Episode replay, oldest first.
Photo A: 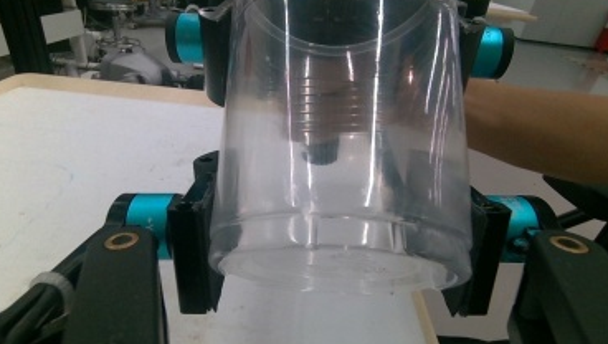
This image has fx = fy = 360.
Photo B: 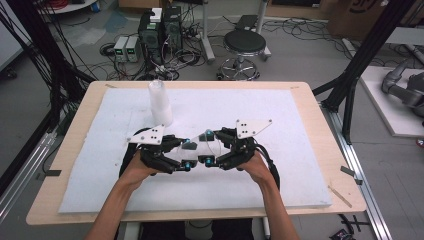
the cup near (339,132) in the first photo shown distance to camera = 7.5 centimeters
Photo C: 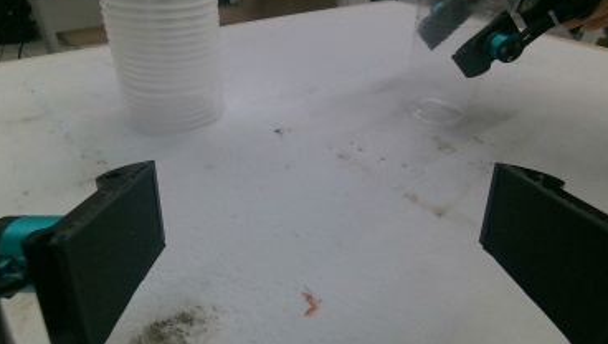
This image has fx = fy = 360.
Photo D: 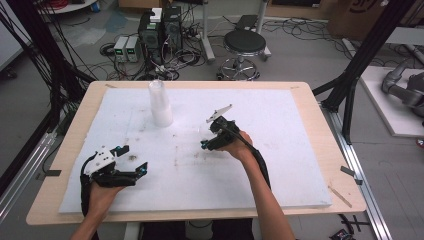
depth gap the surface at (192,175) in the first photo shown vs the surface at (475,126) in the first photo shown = 6.1 centimeters
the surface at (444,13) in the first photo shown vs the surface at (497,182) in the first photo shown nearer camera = the surface at (444,13) in the first photo shown
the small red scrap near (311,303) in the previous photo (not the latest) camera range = 14.7 centimeters
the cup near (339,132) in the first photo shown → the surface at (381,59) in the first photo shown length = 1.9 centimeters
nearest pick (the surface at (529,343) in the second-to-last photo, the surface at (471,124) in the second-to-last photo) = the surface at (529,343) in the second-to-last photo
